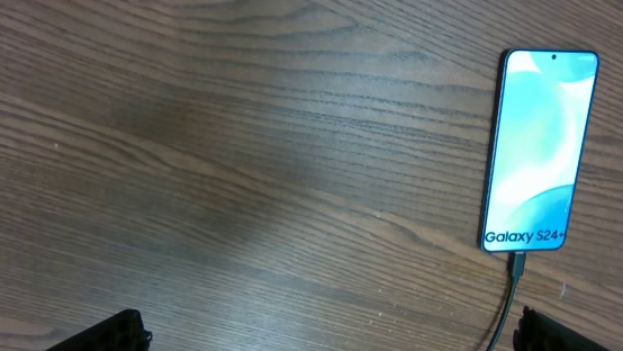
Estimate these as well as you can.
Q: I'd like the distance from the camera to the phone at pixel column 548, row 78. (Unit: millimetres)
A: 269 millimeters
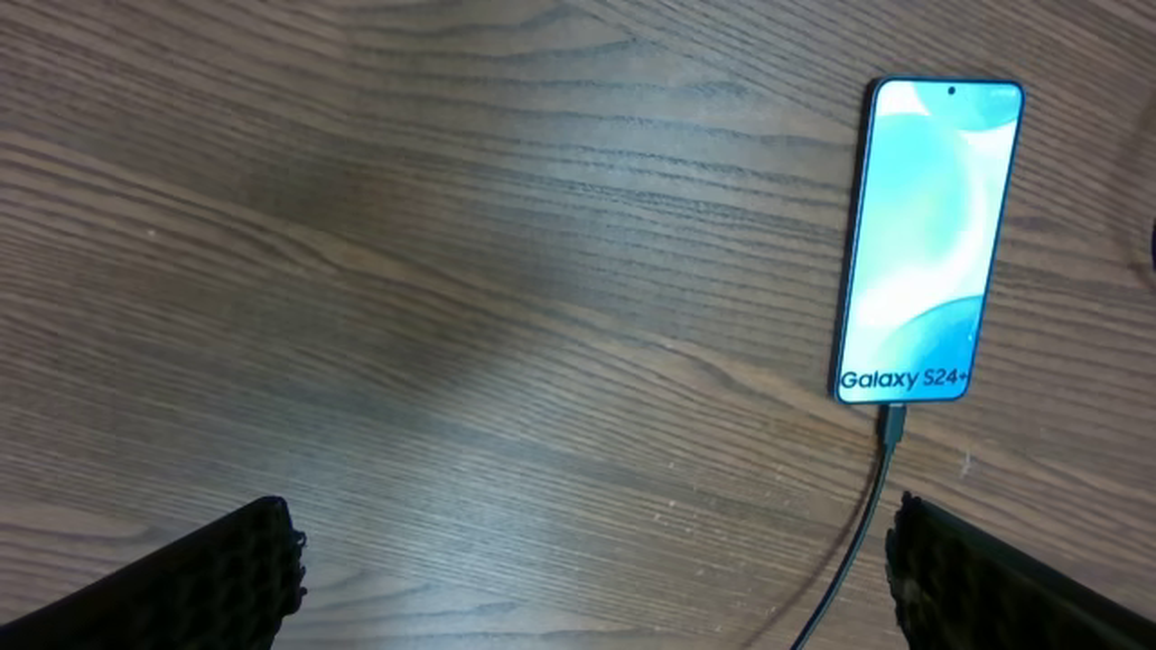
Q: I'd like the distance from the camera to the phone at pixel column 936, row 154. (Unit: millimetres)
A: 272 millimeters
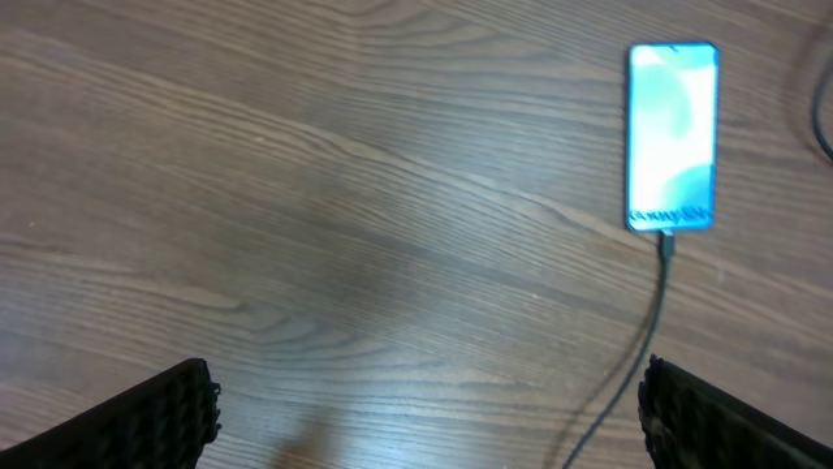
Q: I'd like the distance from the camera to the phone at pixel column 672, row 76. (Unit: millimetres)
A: 355 millimeters
